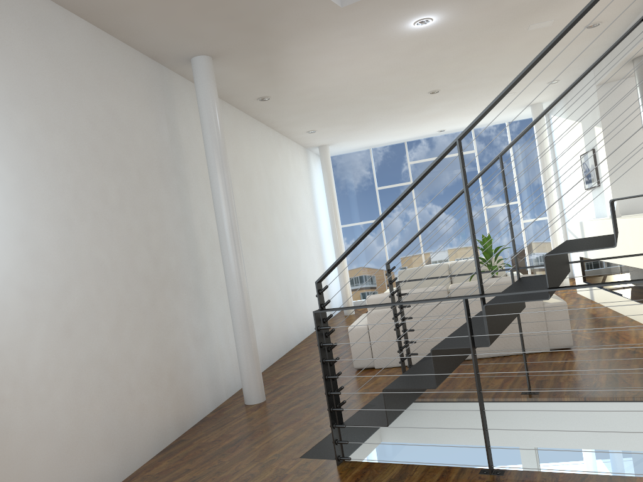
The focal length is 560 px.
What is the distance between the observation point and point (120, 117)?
3.22 meters

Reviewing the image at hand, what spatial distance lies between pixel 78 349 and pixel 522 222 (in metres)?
7.05

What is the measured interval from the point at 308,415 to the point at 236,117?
298 cm

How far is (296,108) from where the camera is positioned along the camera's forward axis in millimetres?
5546

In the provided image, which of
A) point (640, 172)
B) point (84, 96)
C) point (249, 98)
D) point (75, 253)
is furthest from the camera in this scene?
point (640, 172)

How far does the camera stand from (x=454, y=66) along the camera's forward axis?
16.2 feet

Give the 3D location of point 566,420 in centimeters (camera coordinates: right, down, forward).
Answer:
(130, 88, 296)

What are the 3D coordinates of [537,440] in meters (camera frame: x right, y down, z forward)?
(1.18, 1.01, 3.04)

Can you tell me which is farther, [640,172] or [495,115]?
[495,115]

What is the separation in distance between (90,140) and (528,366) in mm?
2999

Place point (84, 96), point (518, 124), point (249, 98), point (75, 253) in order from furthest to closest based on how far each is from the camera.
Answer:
1. point (518, 124)
2. point (249, 98)
3. point (84, 96)
4. point (75, 253)

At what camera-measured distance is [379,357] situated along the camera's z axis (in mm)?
4261

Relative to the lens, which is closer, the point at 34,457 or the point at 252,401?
the point at 34,457

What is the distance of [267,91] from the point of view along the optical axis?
4827 mm

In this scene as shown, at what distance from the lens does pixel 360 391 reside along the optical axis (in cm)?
370

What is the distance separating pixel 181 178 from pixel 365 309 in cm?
484

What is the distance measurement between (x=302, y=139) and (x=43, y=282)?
16.6 ft

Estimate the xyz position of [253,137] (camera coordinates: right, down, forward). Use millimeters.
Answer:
(-681, -1179, 5566)

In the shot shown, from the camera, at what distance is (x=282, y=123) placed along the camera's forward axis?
612 cm

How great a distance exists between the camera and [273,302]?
17.8 ft

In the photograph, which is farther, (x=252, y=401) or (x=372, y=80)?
(x=372, y=80)

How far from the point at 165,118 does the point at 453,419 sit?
268 cm

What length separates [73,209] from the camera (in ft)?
8.81
